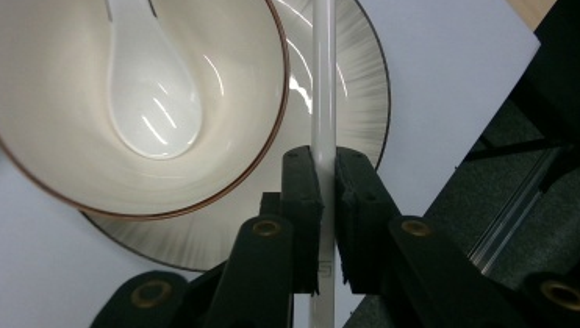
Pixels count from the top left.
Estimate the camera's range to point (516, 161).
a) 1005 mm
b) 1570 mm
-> a
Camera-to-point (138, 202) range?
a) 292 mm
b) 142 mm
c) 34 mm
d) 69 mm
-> b
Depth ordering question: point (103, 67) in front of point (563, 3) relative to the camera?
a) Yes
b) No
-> a
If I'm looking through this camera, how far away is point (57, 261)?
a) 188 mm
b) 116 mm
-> a
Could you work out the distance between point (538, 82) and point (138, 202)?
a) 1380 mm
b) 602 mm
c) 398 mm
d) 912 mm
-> b
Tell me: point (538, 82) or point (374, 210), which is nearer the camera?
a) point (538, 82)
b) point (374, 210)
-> b
